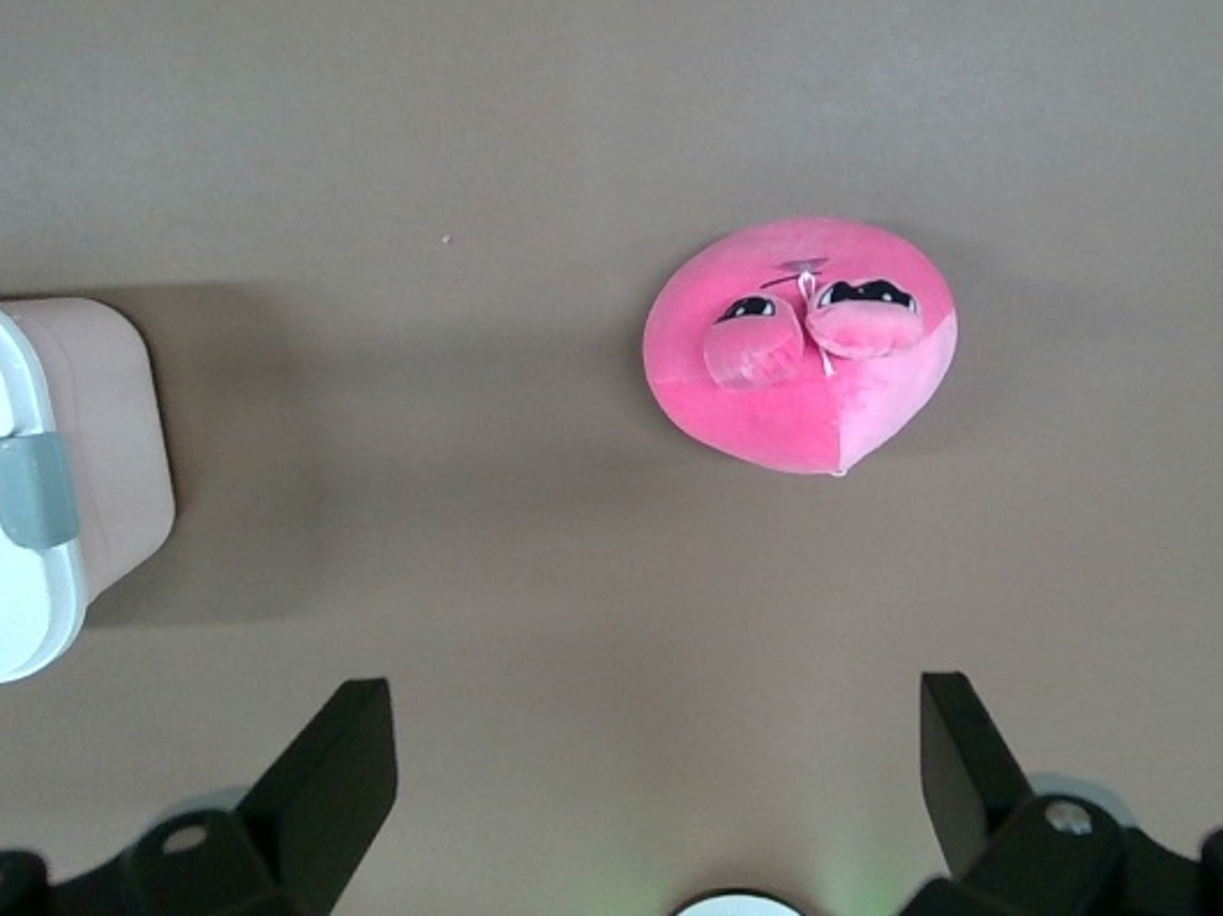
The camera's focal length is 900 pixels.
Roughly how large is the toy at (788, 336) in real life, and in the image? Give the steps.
True size ≈ 16.8 cm
Opposite edges: (661, 294), (934, 385)
Size in pixels = sqrt((934 - 661)^2 + (385 - 294)^2) = 288 px
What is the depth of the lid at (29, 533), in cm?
52.9
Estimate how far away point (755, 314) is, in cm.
43.8
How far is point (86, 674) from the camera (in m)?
0.693
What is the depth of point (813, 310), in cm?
44.7
